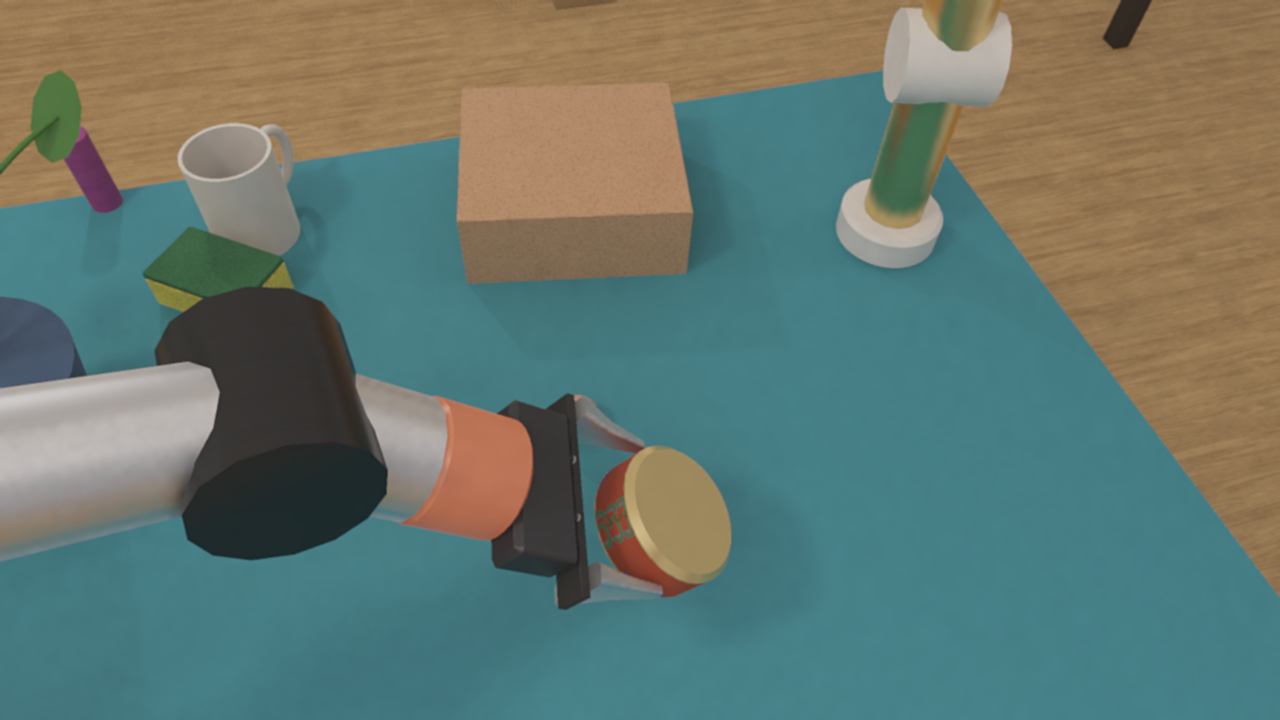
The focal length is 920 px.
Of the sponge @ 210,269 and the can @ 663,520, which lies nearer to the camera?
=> the can
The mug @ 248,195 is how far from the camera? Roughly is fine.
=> about 78 cm
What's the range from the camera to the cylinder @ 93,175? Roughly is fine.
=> about 84 cm
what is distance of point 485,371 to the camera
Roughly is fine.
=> about 77 cm
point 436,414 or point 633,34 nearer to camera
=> point 436,414
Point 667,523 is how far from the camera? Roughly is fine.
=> about 52 cm
